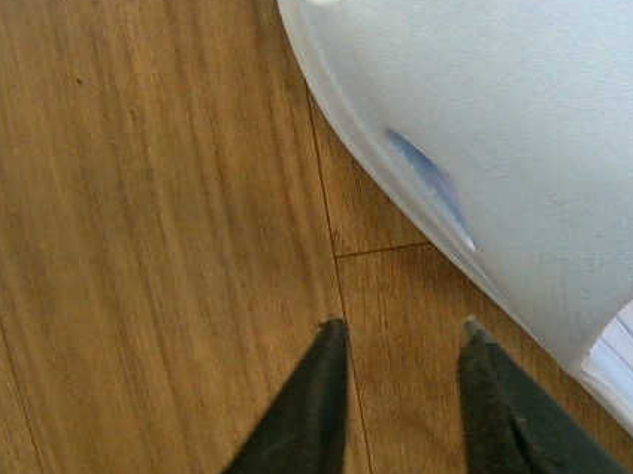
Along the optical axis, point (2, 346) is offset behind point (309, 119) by 2.9 centimeters.
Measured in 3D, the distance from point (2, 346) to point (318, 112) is 12.5 centimeters.
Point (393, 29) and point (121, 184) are 9.8 centimeters apart.
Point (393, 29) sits 11.2 centimeters from the camera.
